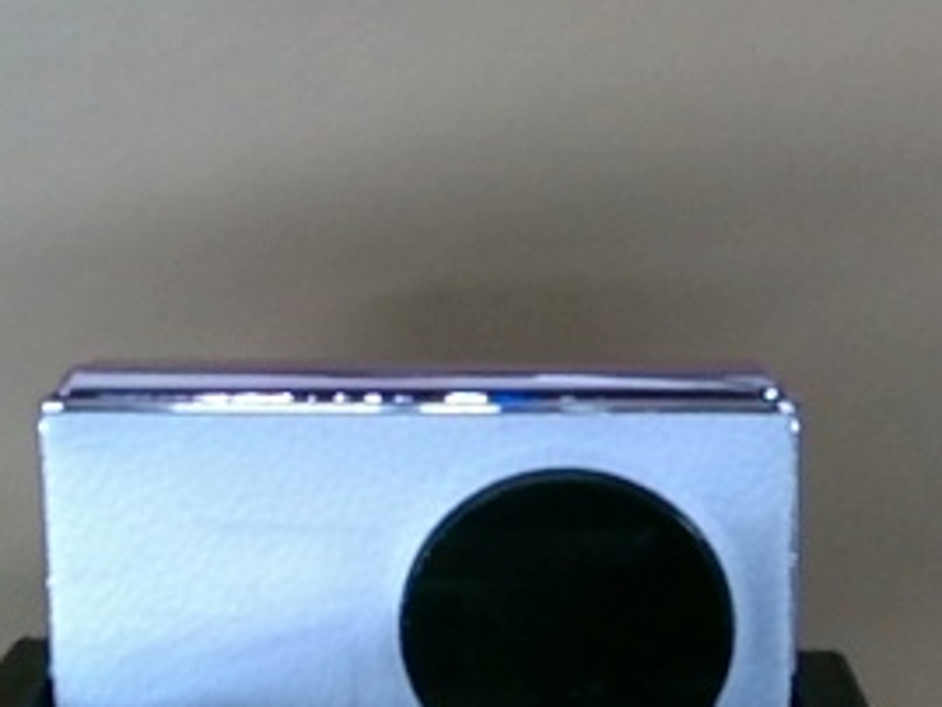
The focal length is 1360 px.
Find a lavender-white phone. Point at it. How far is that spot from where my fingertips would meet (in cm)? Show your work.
Where the fingertips would meet: pixel (430, 692), depth ≈ 16.4 cm
Lavender-white phone: pixel (425, 691), depth ≈ 13.0 cm
Ahead = object depth − fingertip depth = 13.0 − 16.4 = -3.4 cm
Right of the fingertips ≈ 0.2 cm
Down from the fingertips ≈ -1.3 cm
Distance = √(ahead² + right² + down²) = √((-3.4)² + 0.2² + (-1.3)²) = 3.6 cm
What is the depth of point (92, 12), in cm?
23.2
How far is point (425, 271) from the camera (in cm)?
24.5
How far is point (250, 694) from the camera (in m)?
0.132
